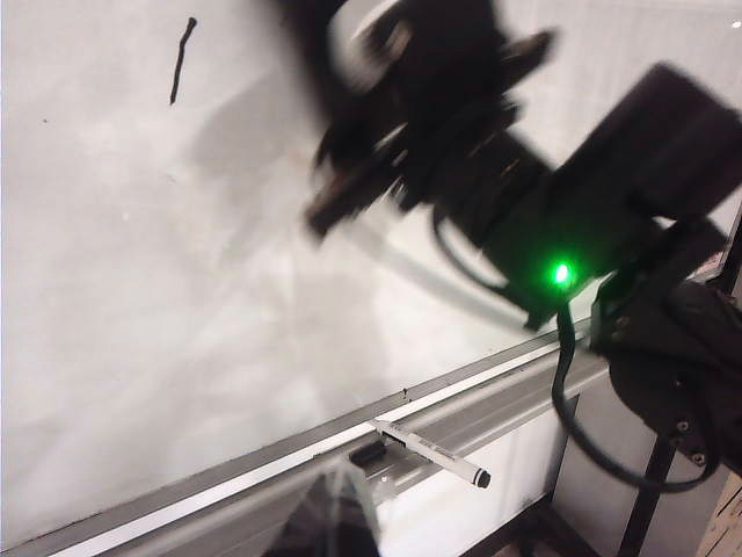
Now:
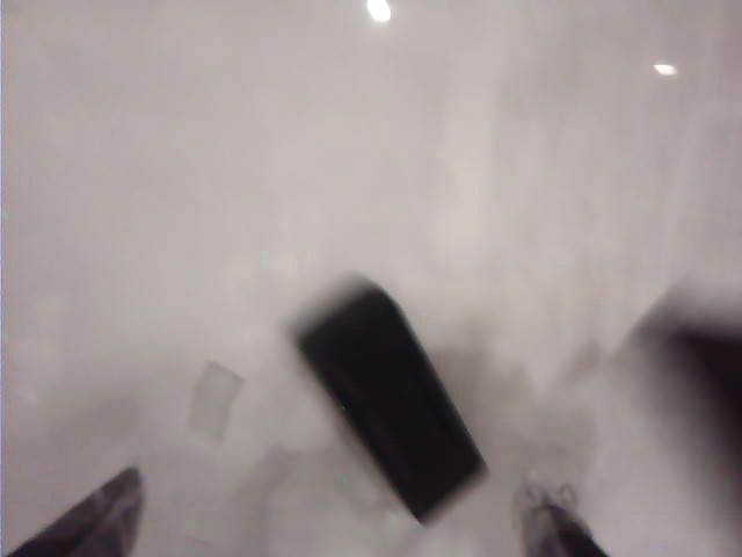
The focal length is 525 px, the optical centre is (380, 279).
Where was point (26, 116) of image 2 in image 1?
out of view
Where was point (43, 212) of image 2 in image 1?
out of view
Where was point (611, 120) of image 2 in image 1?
out of view
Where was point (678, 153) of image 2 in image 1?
out of view
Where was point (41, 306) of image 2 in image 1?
out of view
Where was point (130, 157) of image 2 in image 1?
out of view
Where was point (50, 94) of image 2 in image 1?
out of view
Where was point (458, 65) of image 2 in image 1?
out of view
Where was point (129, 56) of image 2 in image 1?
out of view
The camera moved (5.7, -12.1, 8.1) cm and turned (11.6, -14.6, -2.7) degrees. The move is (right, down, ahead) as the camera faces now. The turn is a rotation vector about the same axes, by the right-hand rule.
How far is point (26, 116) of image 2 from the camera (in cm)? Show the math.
Same point in image 1: out of view, so can't triangulate
Depth ≈ 19.1 cm
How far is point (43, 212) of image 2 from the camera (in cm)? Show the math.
Same point in image 1: out of view, so can't triangulate
Depth ≈ 20.3 cm
